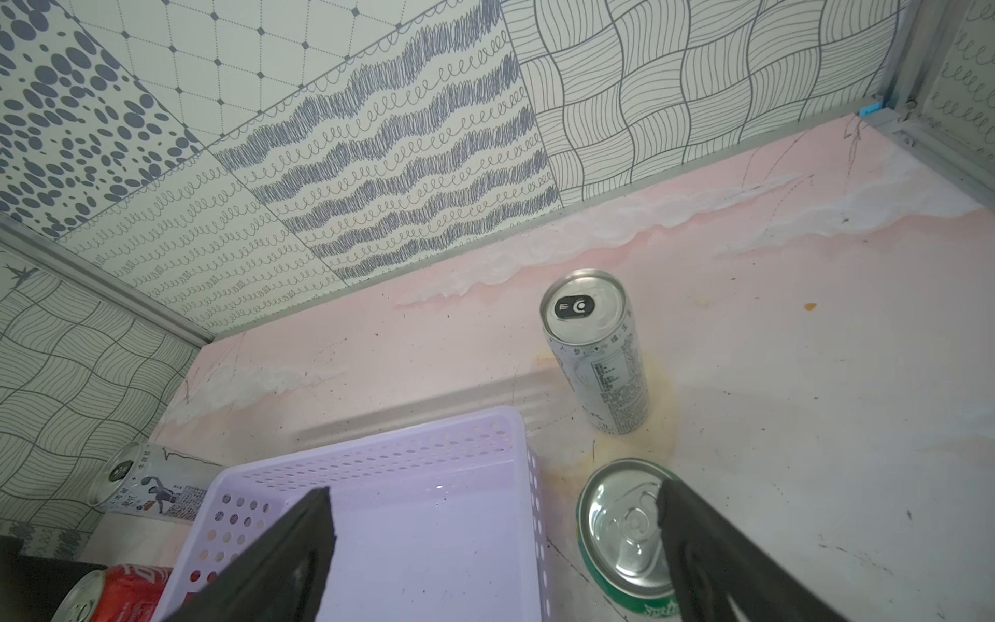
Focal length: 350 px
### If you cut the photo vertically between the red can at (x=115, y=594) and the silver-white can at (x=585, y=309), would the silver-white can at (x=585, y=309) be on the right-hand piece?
Yes

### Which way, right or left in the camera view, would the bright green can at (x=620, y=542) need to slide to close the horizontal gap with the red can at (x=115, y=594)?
Left

